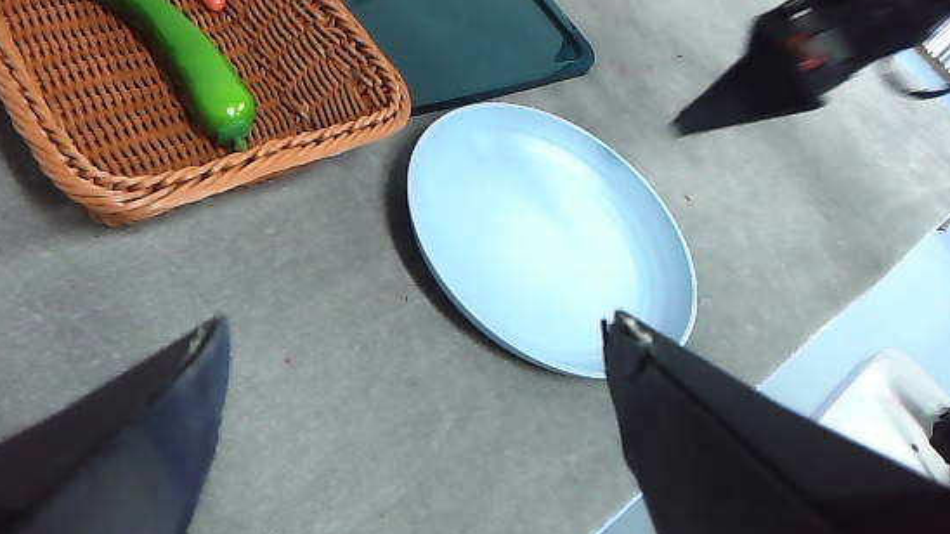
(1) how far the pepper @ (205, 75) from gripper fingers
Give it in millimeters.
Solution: Roughly 311 mm
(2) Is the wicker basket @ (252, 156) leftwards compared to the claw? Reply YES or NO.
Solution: YES
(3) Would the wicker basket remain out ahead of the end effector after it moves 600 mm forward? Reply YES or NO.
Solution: NO
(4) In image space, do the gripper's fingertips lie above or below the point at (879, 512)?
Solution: Above
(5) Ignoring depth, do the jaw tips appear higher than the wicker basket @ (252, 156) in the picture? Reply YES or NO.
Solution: NO
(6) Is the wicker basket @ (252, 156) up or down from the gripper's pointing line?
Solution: Down
